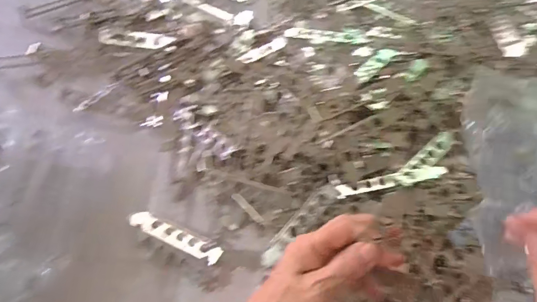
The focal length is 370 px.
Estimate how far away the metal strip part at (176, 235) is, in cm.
40.6
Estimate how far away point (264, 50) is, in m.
0.498
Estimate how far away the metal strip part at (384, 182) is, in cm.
40.1
